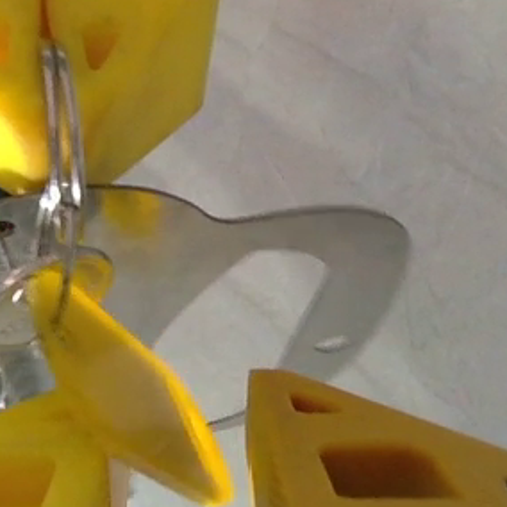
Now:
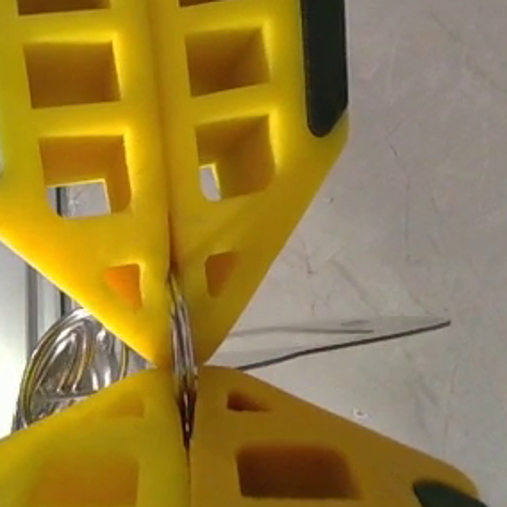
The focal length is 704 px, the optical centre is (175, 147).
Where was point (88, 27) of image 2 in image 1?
moved
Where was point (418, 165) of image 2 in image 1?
[412, 255]
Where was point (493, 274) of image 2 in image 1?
[496, 353]
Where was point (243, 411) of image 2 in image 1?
on the gripper
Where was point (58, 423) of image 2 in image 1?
on the gripper
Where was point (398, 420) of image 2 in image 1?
hidden
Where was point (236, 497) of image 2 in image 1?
on the gripper
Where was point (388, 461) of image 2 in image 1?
on the gripper
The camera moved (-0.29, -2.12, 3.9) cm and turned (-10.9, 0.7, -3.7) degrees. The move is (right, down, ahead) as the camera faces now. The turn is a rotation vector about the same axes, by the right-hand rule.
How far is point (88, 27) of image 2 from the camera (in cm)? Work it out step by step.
In image 1: it moved, so can't triangulate
Estimated depth ≈ 8.1 cm
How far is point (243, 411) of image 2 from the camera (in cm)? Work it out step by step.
In image 1: it moves with the camera, so can't triangulate
Estimated depth ≈ 8.1 cm
